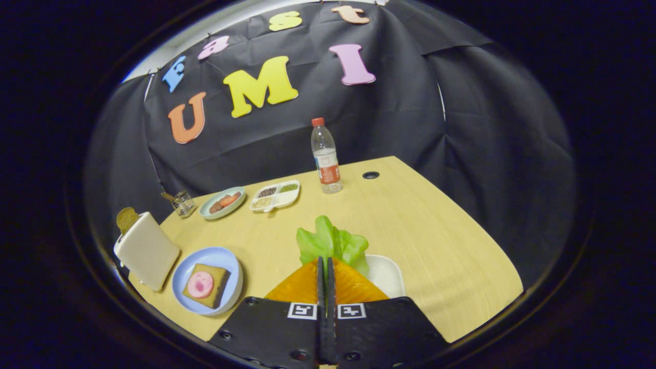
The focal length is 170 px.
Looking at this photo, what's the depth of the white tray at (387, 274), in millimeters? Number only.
191

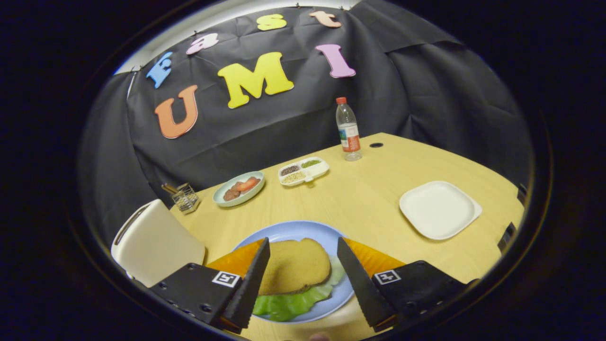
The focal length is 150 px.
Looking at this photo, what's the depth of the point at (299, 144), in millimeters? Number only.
779

